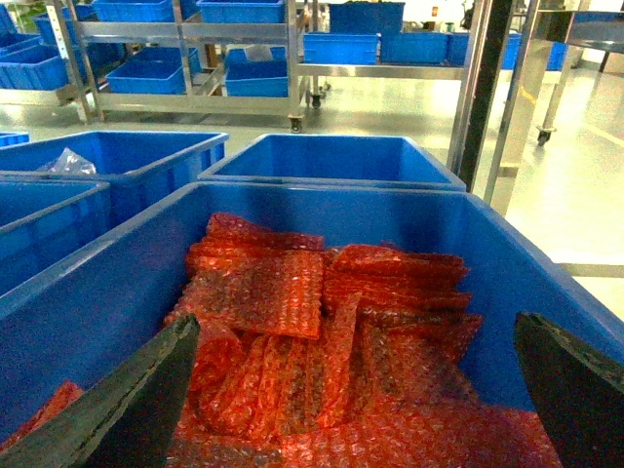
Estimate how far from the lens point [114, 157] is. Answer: ~0.991 m
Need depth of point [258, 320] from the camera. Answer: ~0.340 m
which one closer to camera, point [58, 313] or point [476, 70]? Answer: point [58, 313]
